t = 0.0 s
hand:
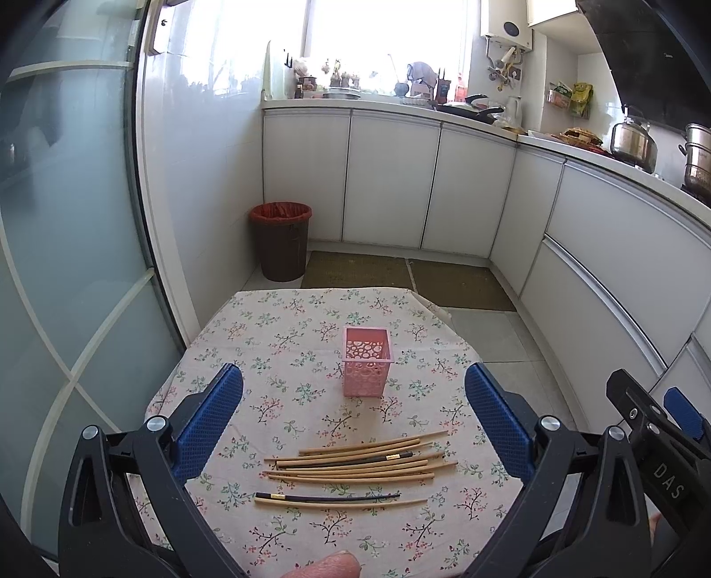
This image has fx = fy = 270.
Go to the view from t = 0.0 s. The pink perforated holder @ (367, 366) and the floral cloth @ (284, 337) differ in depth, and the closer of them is the pink perforated holder.
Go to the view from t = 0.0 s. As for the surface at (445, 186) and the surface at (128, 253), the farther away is the surface at (445, 186).
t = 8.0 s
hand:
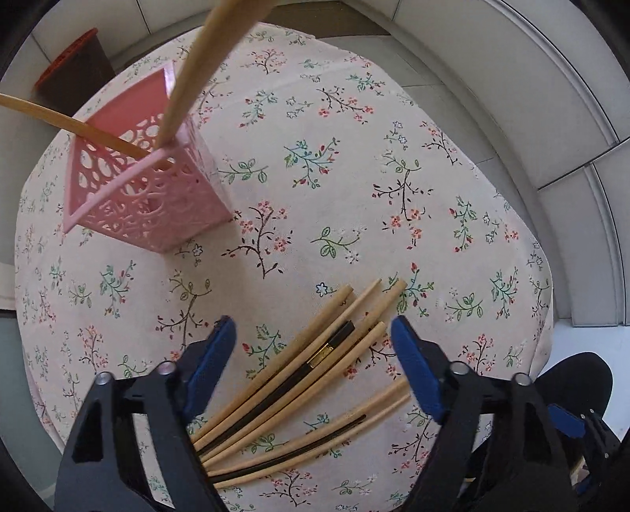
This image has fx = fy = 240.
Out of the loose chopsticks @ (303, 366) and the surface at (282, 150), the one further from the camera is the surface at (282, 150).
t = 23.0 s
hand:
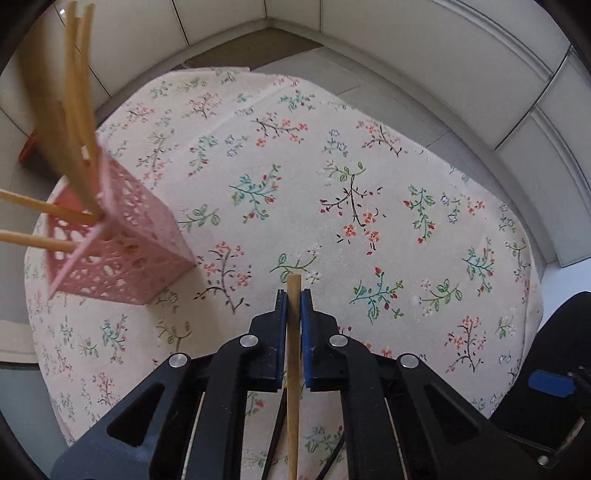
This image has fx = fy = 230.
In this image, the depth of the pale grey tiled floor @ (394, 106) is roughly 56.6 cm.
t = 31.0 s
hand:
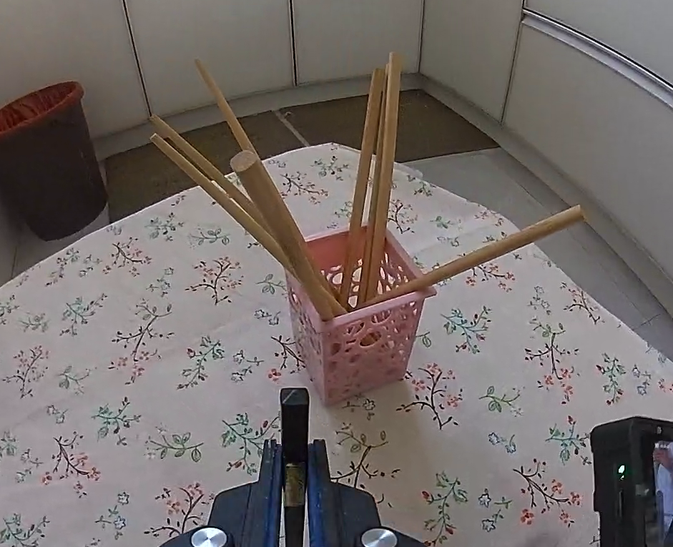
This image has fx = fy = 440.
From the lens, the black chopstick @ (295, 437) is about 11.3 cm away.
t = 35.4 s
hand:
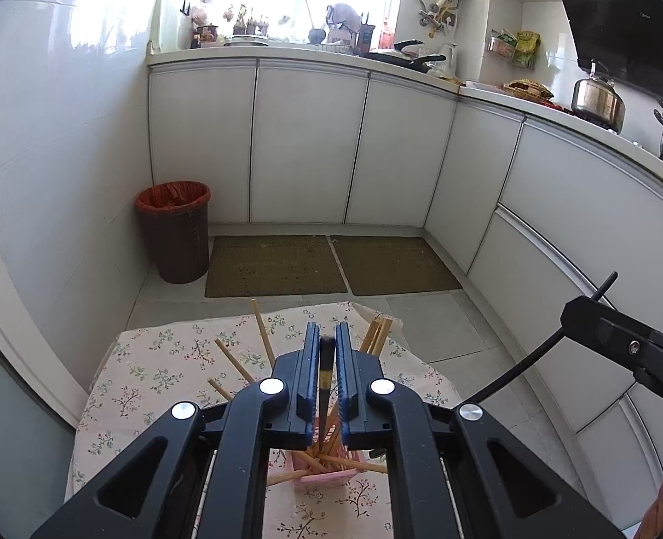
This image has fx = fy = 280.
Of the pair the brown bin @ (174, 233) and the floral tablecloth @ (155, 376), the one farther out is the brown bin.
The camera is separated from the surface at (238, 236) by 118.6 cm.
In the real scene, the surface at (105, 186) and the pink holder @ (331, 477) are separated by 82.6 cm, point to point.
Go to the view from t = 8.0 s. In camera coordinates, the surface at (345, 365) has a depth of 15.9 cm.
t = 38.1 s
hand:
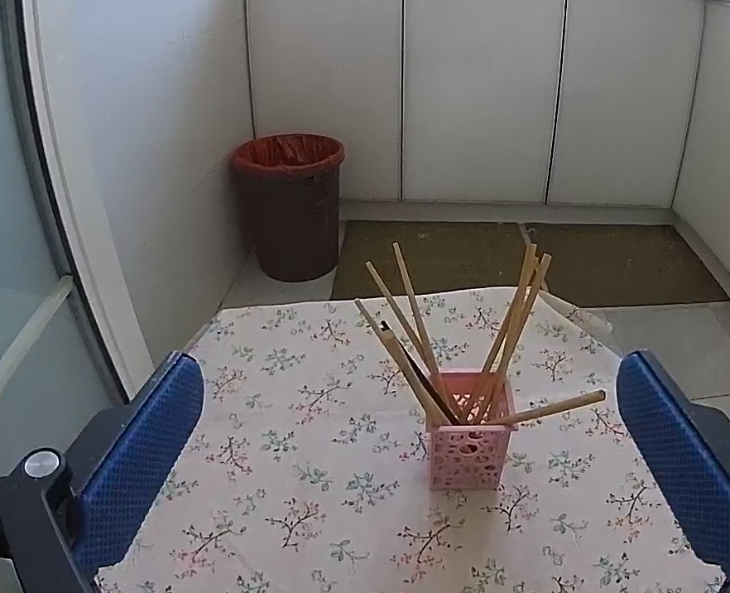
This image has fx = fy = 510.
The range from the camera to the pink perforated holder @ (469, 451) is 44.0 cm.
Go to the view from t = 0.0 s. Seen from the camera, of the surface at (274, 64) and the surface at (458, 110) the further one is the surface at (458, 110).
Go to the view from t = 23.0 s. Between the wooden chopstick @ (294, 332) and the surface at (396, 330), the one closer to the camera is the wooden chopstick @ (294, 332).
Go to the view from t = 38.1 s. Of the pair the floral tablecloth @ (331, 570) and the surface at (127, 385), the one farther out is the surface at (127, 385).
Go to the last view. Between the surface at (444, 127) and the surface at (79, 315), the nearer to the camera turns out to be the surface at (79, 315).
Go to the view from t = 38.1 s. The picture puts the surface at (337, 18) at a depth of 111.4 cm.
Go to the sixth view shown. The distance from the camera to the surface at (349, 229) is 144.3 cm.
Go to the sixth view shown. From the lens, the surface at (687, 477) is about 7.8 cm away.
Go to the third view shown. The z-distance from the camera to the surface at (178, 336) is 15.8 cm.
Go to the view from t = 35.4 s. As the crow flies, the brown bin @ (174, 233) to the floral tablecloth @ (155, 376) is 54.9 cm.
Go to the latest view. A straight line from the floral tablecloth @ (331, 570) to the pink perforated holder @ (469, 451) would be 16.6 cm long.
